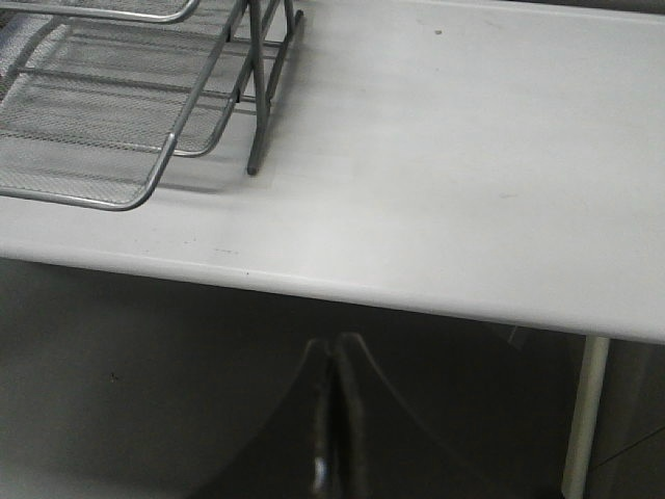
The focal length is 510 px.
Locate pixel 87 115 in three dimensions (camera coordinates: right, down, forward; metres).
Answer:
(-0.252, -0.127, 0.538)

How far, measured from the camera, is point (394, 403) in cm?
8.3

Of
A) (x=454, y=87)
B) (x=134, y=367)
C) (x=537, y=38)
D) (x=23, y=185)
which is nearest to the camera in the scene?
(x=23, y=185)

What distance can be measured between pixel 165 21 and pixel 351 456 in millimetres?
362

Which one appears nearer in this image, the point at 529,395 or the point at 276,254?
the point at 276,254

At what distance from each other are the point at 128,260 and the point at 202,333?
2.332ft

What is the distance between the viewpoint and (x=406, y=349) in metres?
1.008

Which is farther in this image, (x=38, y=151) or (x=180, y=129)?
(x=38, y=151)

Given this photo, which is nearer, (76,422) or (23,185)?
(23,185)

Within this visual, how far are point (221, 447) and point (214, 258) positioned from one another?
693mm

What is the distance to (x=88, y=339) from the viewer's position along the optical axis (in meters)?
1.120

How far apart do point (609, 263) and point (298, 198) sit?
0.914 feet

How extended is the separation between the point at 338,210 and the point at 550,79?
315 mm

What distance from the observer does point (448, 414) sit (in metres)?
1.013

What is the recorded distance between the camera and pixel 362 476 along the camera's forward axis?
0.065 m

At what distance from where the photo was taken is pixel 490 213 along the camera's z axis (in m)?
0.474

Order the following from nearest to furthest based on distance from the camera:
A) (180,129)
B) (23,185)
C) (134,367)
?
1. (180,129)
2. (23,185)
3. (134,367)

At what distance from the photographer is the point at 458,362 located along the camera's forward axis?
1.012 metres

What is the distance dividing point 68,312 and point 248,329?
0.407 metres

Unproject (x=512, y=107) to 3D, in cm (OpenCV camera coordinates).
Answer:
(20.1, -14.2, 56.4)

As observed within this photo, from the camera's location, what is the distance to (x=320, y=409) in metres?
0.083

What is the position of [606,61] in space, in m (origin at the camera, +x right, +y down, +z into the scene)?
(0.330, -0.209, 0.615)

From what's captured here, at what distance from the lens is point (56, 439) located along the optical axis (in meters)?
0.998
